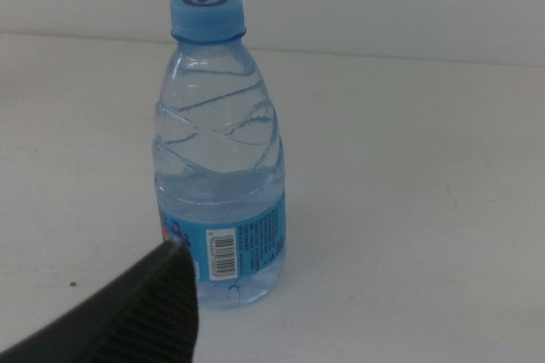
What is the Euclidean distance from the gripper fingertips to the bottle @ (217,144)? [centimetres] My estimate: 18.4 cm.
